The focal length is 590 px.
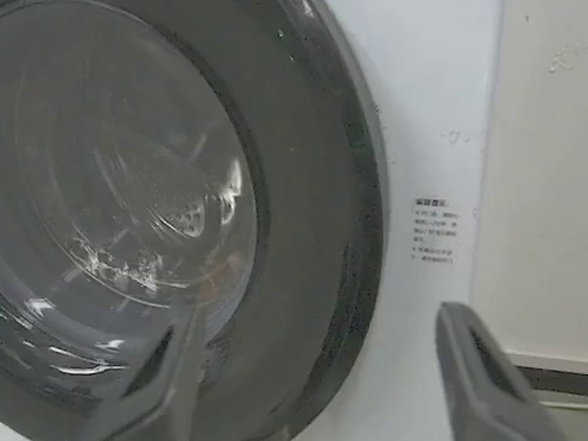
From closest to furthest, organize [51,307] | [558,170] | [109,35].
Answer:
[109,35] < [51,307] < [558,170]

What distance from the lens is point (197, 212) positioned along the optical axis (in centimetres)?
49.6

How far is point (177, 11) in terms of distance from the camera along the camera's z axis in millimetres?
390

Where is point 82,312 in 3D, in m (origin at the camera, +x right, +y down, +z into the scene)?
(-0.208, 0.090, 0.569)

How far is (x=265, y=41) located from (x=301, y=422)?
0.270m

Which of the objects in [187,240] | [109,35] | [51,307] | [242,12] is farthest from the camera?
[51,307]

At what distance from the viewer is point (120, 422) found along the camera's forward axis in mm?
83

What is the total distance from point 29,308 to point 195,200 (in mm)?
209

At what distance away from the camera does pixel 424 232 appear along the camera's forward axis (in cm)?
40.8

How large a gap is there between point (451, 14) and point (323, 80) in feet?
0.289

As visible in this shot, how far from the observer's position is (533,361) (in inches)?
38.52

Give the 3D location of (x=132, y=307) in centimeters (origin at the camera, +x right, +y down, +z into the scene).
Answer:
(-15.5, 8.3, 55.4)

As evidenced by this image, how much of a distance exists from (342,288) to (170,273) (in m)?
0.199

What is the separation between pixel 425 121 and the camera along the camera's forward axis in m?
0.387

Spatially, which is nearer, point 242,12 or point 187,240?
point 242,12

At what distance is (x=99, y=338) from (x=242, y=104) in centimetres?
29.1

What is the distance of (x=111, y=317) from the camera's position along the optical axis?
0.566 m

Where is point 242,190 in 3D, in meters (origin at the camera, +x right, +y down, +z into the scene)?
(-0.040, -0.023, 0.467)

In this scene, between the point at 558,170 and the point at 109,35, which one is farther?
the point at 558,170

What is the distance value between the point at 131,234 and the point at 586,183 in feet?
2.257

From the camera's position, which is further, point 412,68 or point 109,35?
point 109,35

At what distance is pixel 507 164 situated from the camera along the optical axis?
90.3 centimetres

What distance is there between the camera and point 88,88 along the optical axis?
482 mm
